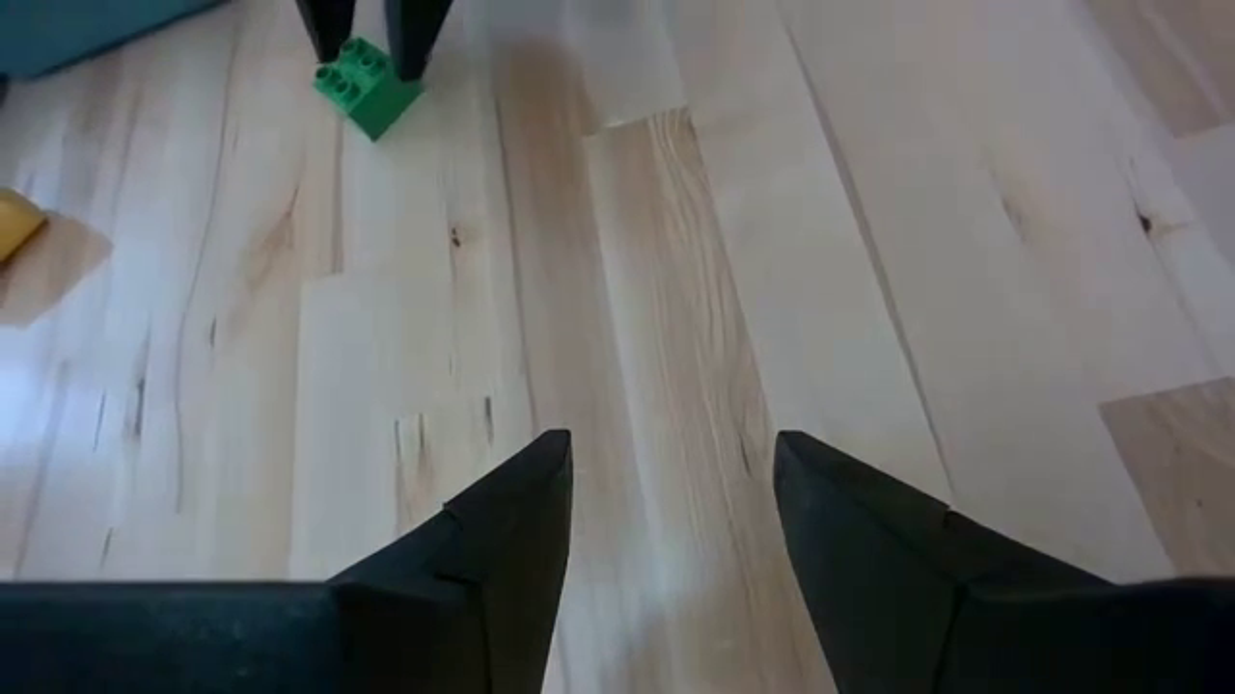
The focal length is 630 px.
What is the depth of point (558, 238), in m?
0.238
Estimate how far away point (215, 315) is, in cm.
27.3
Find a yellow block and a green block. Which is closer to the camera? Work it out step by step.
Yellow block: pixel (24, 218), depth ≈ 31.5 cm
Green block: pixel (357, 83), depth ≈ 27.3 cm
Comparison: 27.3 < 31.5
Answer: green block
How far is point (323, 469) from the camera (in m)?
0.231
